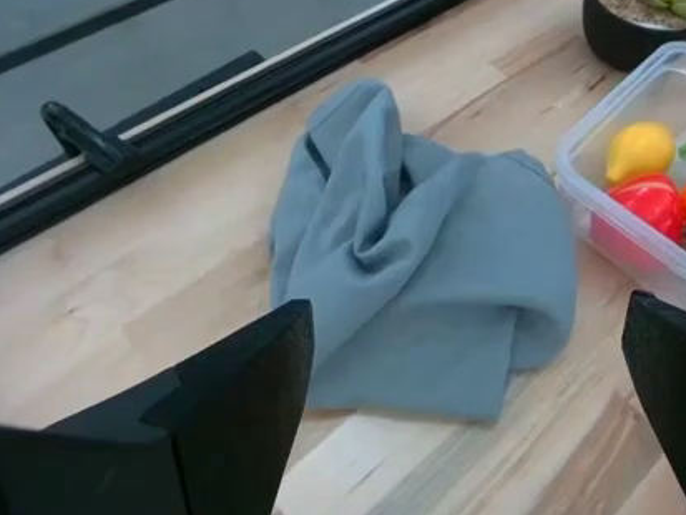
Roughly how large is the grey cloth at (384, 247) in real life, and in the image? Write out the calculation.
True size ≈ 18.5 cm
Edge pixels: (270, 239), (576, 263)
Size in pixels = √((576 - 270)² + (263 - 239)²) = 307 px
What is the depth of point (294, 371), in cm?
9.4
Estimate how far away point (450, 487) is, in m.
0.288
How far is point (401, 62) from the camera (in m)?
0.455
